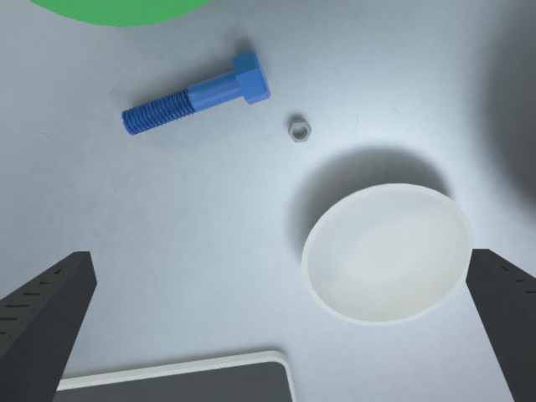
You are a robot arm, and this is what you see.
forward gap from the gripper tips along the approach axis to the bolt (inches):
3.5
TCP aim correction toward the bolt (inches):
1.3 left and 0.9 up
tool tip to the bowl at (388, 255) (inches):
5.4
hand-frame displacement to pixel (19, 55) (inches):
4.5 left, 1.4 up and 4.0 forward
